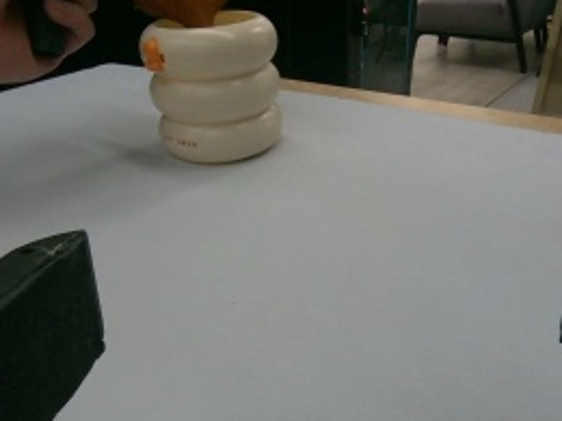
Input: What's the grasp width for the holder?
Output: 9.6 cm
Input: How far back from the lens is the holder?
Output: 33.9 cm
